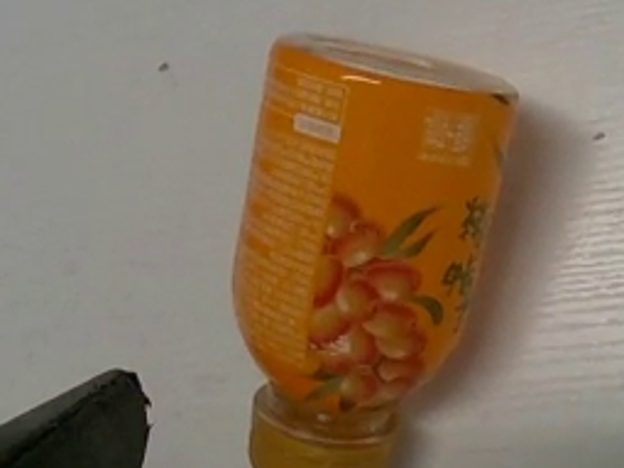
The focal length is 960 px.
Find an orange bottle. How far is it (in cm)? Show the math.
Pixel: (378, 160)
Edges: (237, 250), (467, 298)
Size in the image = √((467 − 237)² + (298 − 250)²) = 235 px
Actual size ≈ 5.8 cm
Depth = focal length × actual size / size in the image = 960 × 5.8 / 235 = 23.7 cm
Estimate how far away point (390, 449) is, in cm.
26.6
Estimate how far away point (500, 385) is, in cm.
27.4
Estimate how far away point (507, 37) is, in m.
0.279
